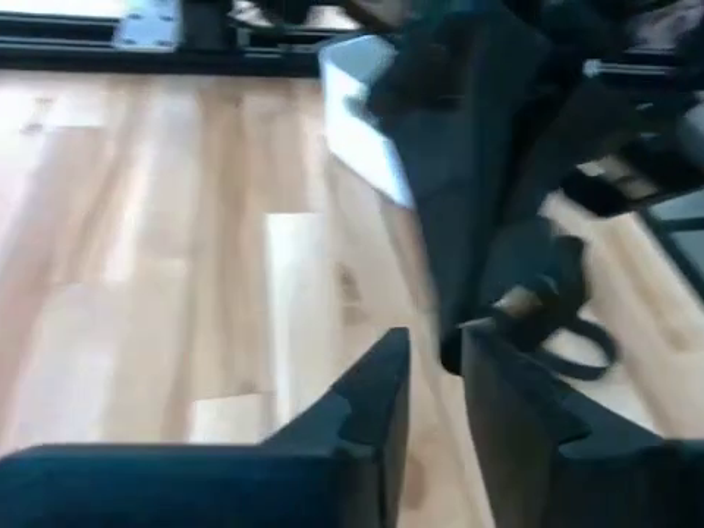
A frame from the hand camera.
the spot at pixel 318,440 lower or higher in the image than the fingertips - Lower
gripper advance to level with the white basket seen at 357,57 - 31 centimeters
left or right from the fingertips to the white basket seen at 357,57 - Left
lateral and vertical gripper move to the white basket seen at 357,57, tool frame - 4 centimeters to the left, 8 centimeters up
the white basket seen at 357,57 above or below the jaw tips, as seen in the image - Above
